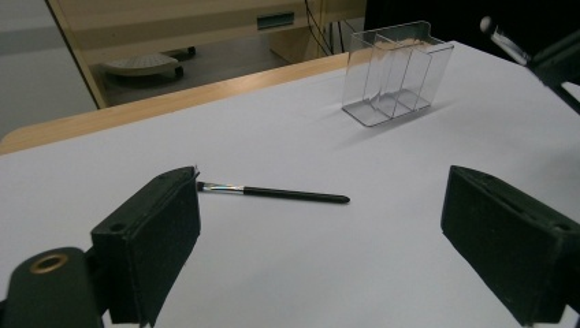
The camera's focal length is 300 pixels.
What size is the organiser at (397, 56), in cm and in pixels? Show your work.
Physical span ≈ 13.4 cm
Opposite edges: (345, 82), (446, 64)
Span in the image = √((446 − 345)² + (82 − 64)²) = 103 px
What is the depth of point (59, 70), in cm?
114.9
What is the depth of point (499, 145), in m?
0.359
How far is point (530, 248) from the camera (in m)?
0.063
